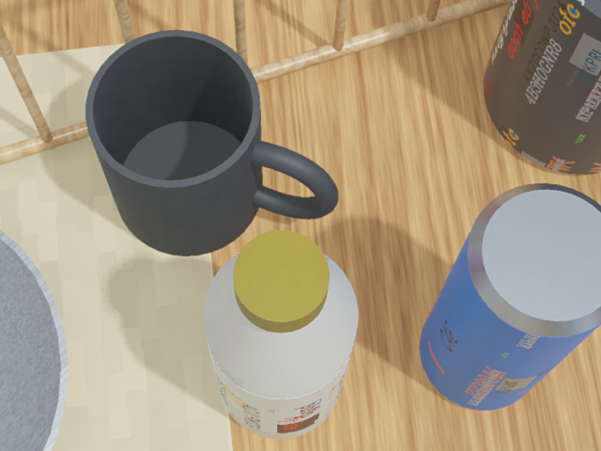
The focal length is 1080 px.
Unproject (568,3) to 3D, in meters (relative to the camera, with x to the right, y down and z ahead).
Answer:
(0.098, -0.081, 0.396)

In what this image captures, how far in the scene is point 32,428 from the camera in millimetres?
442

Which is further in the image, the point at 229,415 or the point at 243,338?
the point at 229,415

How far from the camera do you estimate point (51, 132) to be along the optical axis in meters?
0.500

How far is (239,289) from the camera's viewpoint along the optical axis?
1.090ft

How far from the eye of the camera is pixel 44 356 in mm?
451

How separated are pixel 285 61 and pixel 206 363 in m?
0.149

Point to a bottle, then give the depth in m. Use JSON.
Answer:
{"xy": [280, 334], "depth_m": 0.346}

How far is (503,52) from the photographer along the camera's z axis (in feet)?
1.543

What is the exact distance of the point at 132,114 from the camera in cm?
47.8

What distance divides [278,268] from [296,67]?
201 millimetres

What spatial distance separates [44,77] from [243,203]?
0.428 feet

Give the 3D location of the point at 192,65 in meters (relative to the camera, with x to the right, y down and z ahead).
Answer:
(-0.046, -0.068, 0.456)

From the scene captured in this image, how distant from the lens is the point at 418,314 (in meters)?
0.482

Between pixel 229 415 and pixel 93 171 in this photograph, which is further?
pixel 93 171

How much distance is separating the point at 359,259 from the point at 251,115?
0.284ft

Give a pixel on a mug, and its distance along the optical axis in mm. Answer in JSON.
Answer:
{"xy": [188, 132], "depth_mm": 506}

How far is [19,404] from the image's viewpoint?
45.2 cm

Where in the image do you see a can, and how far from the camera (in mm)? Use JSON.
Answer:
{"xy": [523, 294], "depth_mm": 346}
